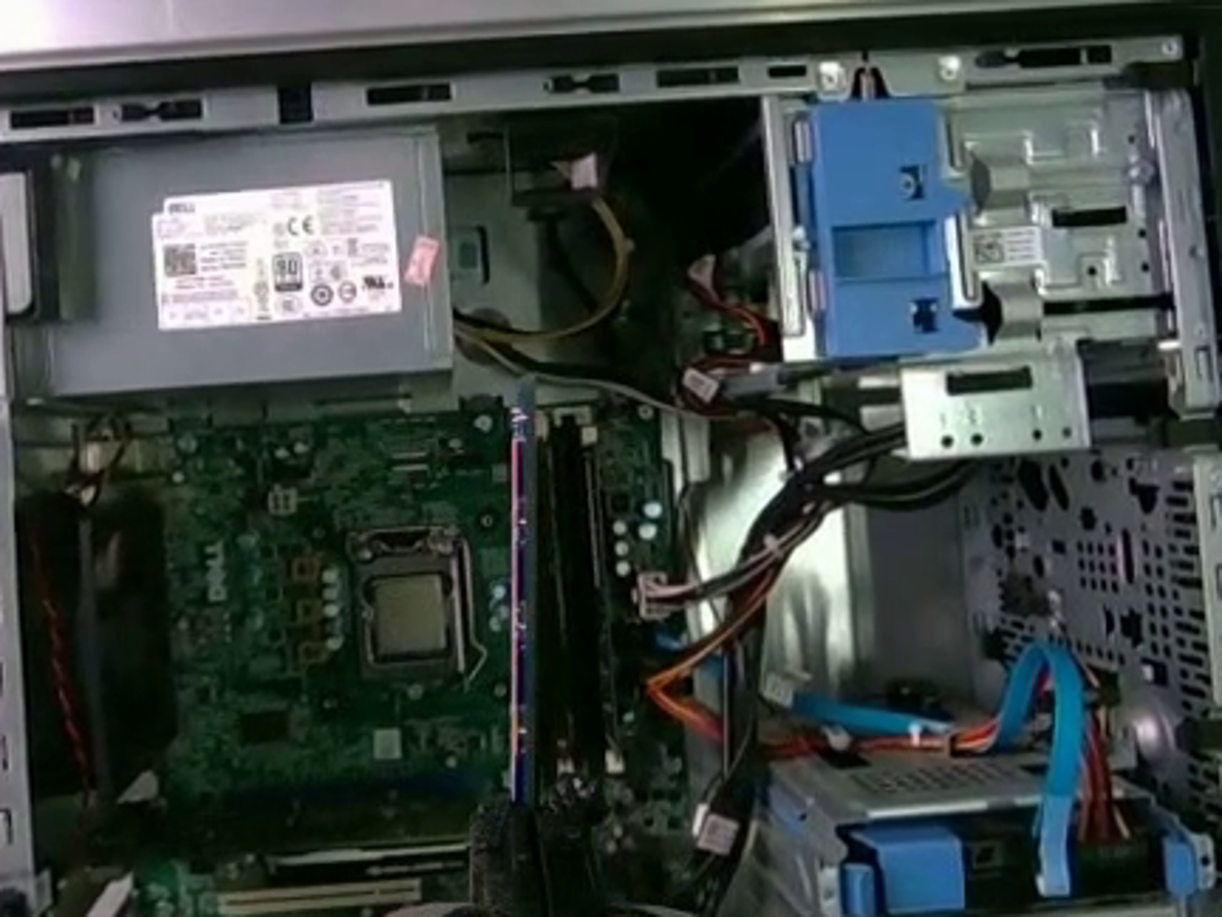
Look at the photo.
(1) If you stood in front of the camera, facing it, which way, right or left, would you turn your head to look straight at the square silver processor?
[a] left [b] right
Solution: [b]
(2) If a marble started at the grey power supply box seen at 244,284 and rolled straight toward the left edge of the photo, would it cross the photo's centre line?
[a] yes [b] no
Solution: [b]
